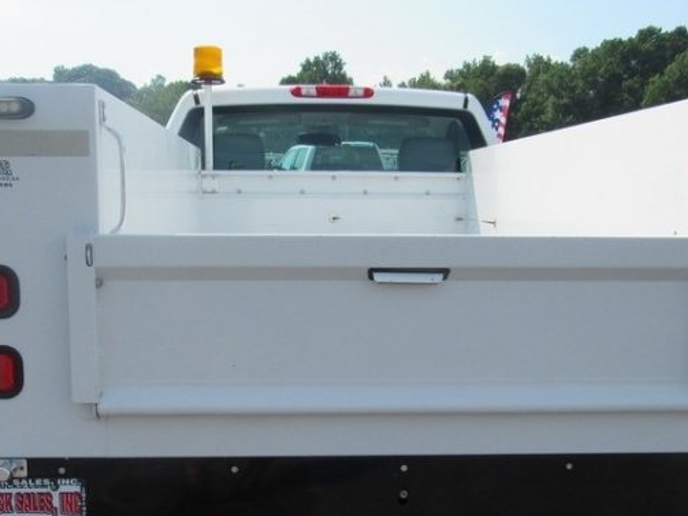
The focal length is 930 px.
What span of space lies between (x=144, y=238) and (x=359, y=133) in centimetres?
422

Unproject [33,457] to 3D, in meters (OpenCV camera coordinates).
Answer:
(-0.79, 0.51, 2.32)

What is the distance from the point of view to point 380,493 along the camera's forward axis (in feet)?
7.91

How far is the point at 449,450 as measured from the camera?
2392mm

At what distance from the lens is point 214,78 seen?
20.7 feet

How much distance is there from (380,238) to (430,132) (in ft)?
13.3

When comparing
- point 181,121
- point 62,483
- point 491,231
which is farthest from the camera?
point 181,121

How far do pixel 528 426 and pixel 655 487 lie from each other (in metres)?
0.40

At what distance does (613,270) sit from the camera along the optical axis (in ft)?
7.75

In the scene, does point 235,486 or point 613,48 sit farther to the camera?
point 613,48

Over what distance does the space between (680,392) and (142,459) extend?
141cm

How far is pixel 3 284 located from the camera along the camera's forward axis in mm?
2285

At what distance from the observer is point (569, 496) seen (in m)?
2.45

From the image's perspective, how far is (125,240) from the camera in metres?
2.24

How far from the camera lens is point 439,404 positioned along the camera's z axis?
2.35 metres

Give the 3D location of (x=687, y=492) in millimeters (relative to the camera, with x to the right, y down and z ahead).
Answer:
(928, 632, 2464)

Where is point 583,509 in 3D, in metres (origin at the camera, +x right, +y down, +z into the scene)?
(0.65, 0.68, 2.47)

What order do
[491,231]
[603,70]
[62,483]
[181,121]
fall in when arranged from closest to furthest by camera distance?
1. [62,483]
2. [491,231]
3. [181,121]
4. [603,70]

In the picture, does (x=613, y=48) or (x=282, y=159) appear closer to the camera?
(x=282, y=159)

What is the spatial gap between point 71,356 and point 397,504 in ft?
3.04

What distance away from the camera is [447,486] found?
2421 millimetres

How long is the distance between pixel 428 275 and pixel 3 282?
3.45 feet

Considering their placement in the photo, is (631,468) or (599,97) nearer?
(631,468)
